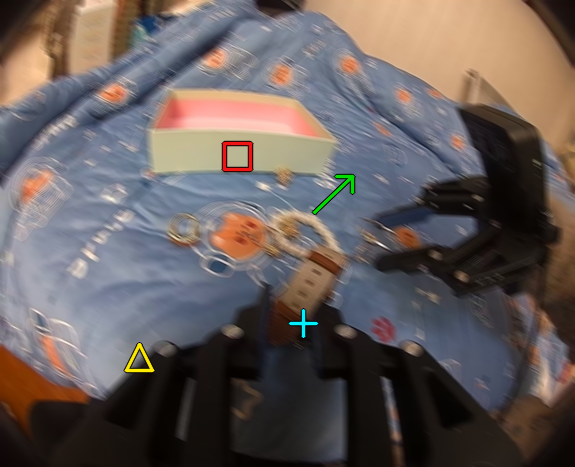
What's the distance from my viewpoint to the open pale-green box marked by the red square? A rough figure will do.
0.21 metres
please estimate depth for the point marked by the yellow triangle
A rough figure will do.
0.09 metres
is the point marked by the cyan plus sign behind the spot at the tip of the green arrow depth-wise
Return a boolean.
False
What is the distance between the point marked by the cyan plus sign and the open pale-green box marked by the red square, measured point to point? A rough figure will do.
0.17 metres
